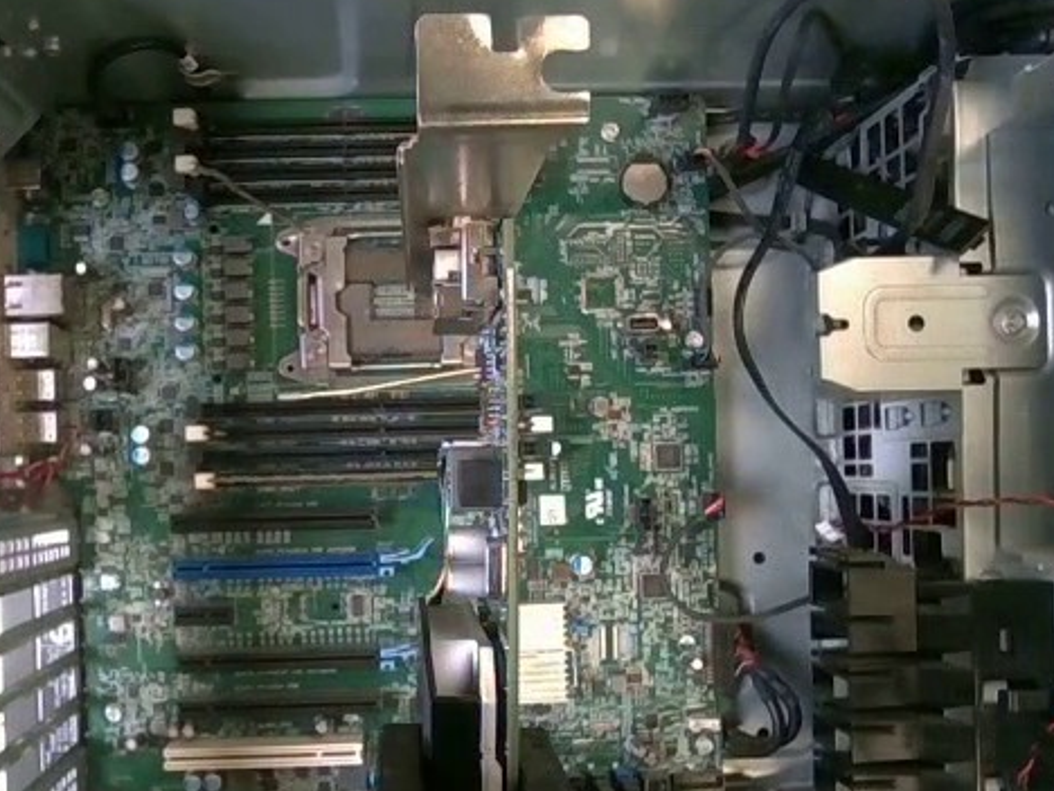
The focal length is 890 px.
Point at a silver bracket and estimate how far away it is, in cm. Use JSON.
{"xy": [913, 323], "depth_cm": 32.0}
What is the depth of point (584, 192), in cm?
39.5
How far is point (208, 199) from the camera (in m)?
0.390
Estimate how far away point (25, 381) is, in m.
0.372
